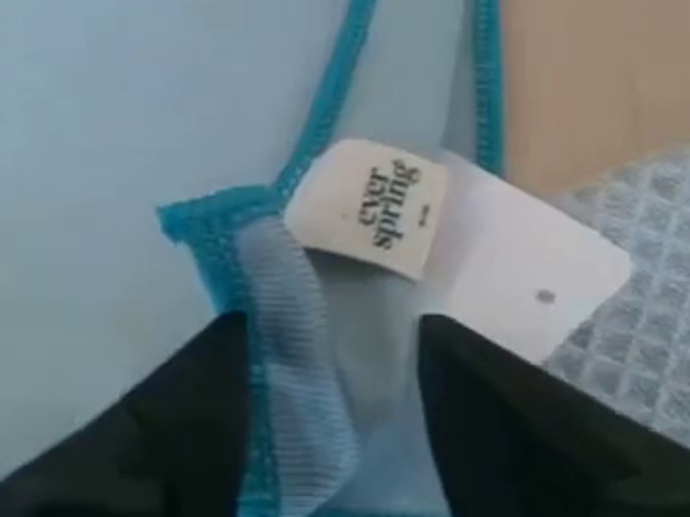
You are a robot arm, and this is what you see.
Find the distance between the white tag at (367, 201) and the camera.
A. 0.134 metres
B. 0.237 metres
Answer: A
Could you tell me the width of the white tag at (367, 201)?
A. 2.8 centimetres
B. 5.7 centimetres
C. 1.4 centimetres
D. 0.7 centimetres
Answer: A
